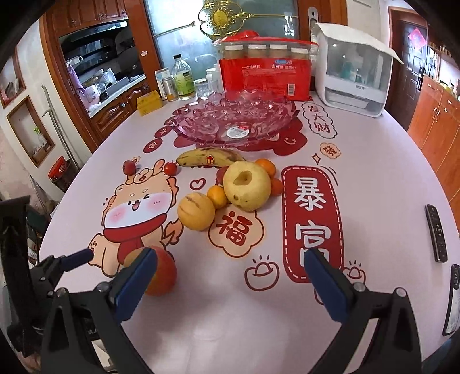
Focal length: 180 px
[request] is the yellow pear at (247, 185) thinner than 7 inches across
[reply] Yes.
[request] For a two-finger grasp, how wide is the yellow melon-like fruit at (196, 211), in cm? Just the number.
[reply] 5.1
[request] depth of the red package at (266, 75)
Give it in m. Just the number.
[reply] 0.428
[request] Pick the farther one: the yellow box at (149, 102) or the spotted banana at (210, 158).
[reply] yellow box
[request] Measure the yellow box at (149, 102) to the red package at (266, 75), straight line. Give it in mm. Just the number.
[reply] 451
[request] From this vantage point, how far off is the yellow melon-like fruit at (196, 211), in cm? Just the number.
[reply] 22.1
